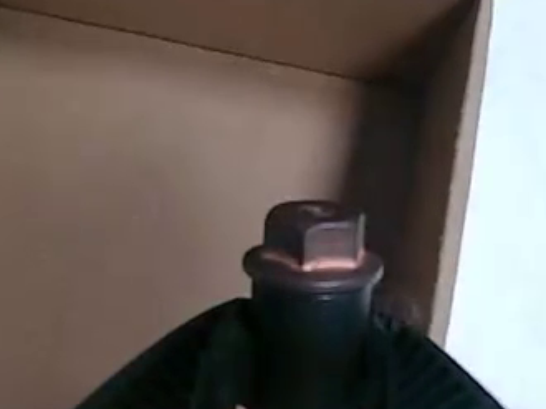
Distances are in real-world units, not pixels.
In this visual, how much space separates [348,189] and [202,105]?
0.180ft

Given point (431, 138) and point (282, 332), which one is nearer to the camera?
point (282, 332)

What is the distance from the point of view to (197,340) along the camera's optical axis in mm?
122

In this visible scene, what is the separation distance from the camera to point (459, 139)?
181 mm

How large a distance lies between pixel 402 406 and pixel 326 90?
153mm

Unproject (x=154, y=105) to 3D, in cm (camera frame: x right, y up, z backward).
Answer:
(-3.8, 3.2, -24.3)

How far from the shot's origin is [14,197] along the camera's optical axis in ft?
0.76

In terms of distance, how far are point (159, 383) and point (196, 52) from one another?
0.16 meters

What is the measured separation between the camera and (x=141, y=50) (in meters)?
0.25

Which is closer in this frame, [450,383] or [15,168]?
[450,383]

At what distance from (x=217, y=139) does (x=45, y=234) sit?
0.192ft

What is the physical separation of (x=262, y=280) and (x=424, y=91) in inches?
5.24

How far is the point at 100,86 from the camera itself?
24.6 cm

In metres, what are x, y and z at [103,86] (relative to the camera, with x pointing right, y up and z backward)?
(-0.054, 0.038, -0.246)

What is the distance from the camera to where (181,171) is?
0.764 feet

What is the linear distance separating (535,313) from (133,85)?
5.69 inches

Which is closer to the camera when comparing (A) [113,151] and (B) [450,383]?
(B) [450,383]

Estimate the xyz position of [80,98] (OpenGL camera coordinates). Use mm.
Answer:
(-61, 34, -245)

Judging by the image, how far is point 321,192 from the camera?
0.23 m

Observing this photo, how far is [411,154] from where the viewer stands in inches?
9.13

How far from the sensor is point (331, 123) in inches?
9.35
